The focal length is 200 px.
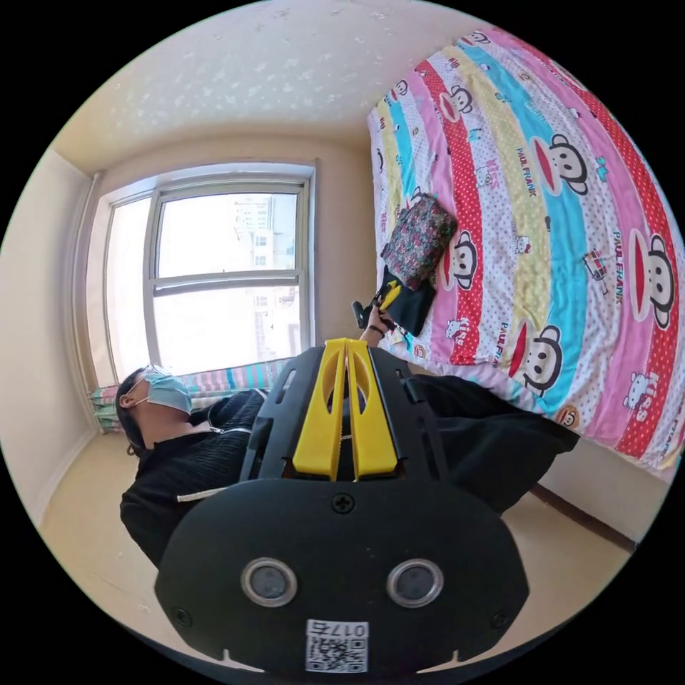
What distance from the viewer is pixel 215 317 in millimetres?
1396

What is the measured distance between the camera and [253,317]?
1501mm

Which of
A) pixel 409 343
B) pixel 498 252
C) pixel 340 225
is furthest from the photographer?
pixel 340 225

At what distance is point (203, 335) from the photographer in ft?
4.56

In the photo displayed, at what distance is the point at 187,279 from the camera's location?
123.1 cm

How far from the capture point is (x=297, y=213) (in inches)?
55.02

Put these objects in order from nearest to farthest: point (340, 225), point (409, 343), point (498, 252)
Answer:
point (498, 252)
point (409, 343)
point (340, 225)

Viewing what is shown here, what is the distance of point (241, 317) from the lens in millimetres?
1469

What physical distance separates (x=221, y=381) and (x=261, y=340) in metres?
0.46

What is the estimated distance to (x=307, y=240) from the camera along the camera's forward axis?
142.3 centimetres

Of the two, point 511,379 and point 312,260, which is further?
point 312,260

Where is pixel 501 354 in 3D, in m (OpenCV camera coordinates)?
(0.456, 0.019, 0.458)

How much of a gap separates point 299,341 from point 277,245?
818mm

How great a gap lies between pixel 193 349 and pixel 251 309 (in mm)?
603

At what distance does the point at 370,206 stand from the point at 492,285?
4.380 feet

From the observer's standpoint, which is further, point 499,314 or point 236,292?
point 236,292

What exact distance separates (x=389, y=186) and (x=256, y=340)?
142.0cm

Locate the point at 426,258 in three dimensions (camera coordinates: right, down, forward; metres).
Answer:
(0.318, -0.331, 0.656)

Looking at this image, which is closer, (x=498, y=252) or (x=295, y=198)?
(x=498, y=252)

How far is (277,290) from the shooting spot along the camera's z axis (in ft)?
4.98

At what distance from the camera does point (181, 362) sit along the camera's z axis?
4.460ft

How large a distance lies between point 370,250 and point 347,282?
0.33m

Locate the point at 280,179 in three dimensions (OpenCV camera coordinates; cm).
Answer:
(-49.1, -137.5, 124.3)
